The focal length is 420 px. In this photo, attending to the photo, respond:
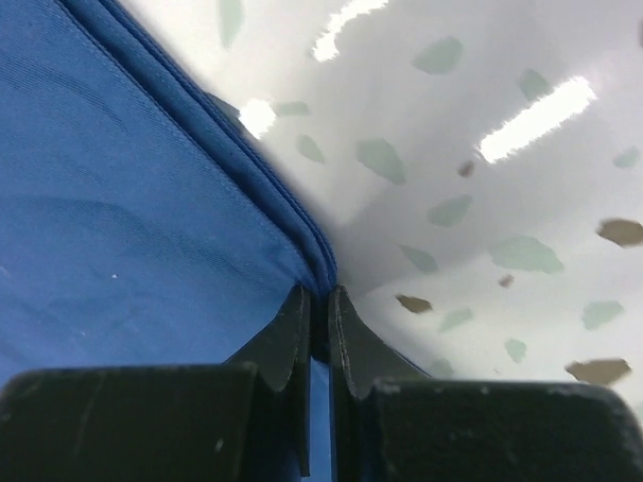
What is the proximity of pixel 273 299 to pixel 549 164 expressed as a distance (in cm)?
9.8

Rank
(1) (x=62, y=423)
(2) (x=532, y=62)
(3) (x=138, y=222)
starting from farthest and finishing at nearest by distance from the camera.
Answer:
(3) (x=138, y=222) → (2) (x=532, y=62) → (1) (x=62, y=423)

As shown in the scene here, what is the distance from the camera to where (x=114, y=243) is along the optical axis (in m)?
0.152

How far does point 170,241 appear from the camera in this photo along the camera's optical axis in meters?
0.146

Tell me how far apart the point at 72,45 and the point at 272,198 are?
0.070m

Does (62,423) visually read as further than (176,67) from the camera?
No

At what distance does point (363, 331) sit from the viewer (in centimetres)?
9.7

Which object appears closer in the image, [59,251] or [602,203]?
[602,203]

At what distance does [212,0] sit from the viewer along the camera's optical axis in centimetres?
10.6

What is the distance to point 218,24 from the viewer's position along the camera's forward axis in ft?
0.357

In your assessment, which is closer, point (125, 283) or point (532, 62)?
point (532, 62)

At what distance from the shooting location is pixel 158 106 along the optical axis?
11.9cm

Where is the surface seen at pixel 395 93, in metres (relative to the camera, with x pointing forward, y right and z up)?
(0.109, 0.019, 0.039)

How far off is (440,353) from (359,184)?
0.075m

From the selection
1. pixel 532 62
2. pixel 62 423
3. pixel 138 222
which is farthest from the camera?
pixel 138 222

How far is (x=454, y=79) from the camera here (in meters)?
0.105

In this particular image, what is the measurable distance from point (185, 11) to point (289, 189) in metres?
0.056

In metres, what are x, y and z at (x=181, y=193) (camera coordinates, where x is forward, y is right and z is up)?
(0.135, -0.045, 0.015)

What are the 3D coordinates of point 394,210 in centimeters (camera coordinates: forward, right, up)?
(12.9, 2.2, 0.9)

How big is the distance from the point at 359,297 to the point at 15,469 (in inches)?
4.91

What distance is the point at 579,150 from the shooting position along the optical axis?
109mm

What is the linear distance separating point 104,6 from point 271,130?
0.053 meters

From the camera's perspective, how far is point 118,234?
0.149 m
